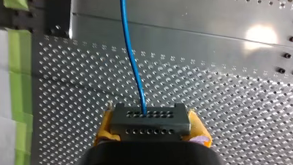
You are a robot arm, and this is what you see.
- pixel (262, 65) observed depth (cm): 42
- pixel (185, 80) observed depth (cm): 45
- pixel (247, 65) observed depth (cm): 43
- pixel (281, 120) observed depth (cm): 45
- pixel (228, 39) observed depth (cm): 42
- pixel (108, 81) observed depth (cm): 46
